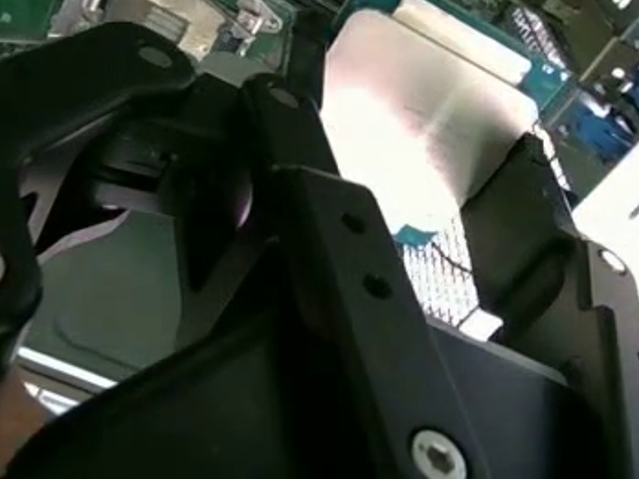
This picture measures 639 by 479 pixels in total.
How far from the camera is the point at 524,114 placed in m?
0.148

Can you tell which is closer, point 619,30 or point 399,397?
point 399,397

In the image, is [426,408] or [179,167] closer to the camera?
[426,408]

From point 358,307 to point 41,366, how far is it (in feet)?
0.789

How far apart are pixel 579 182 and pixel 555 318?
0.152 meters

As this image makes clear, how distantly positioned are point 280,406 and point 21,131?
0.148 feet

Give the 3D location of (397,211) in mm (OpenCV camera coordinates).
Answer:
(16, -6, 150)

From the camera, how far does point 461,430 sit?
72 mm

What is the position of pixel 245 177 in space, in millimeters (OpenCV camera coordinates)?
(-11, -9, 107)

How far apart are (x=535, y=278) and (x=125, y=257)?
0.252 meters

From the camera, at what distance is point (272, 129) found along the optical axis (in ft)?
0.345

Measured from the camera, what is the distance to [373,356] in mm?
75

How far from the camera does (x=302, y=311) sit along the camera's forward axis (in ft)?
0.271

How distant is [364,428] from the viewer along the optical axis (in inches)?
2.69

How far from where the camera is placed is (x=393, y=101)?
0.148m

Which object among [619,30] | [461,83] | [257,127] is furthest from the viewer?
[619,30]

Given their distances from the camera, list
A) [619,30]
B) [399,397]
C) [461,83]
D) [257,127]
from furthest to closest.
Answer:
1. [619,30]
2. [461,83]
3. [257,127]
4. [399,397]

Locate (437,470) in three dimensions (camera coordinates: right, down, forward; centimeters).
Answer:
(1.1, 2.1, 6.8)

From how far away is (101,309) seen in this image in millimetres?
318

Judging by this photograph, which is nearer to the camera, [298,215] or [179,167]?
[298,215]

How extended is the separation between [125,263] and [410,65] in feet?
0.756

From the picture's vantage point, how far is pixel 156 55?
0.111 meters

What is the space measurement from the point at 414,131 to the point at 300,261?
0.071 meters
